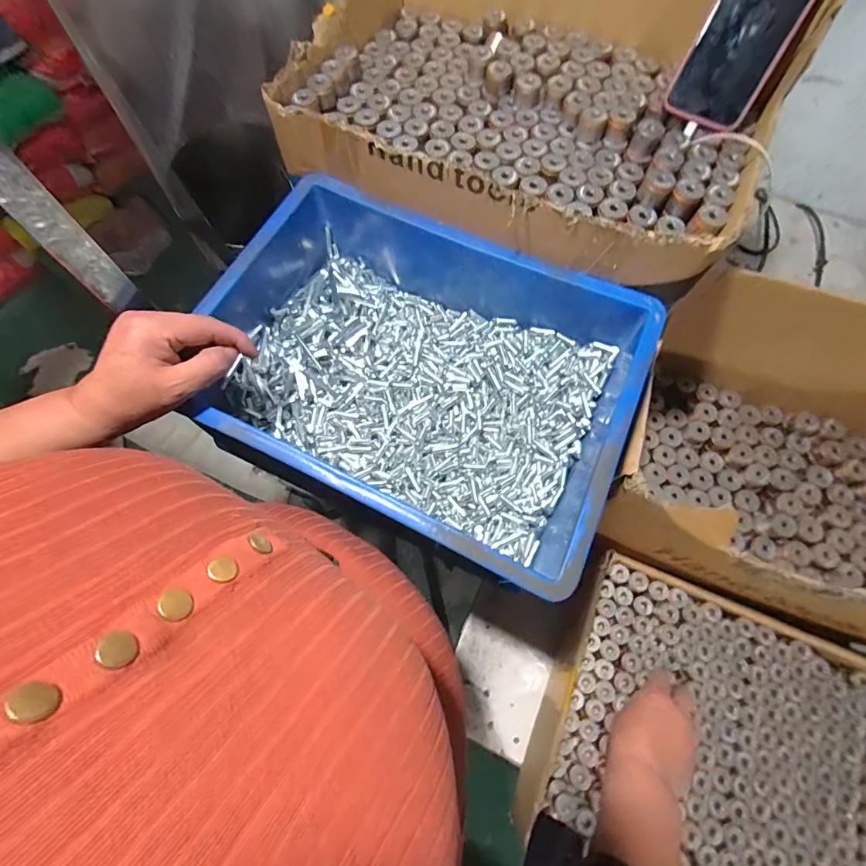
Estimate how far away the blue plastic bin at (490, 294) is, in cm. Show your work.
Edges: (198, 302), (622, 458)
Physical size ≈ 46.4 cm
Apparent size = √((622 - 198)² + (458 - 302)²) = 452 px
Focal length ≈ 430 px
Depth = focal length · physical size / apparent size = 430 · 46.4 / 452 = 44.1 cm
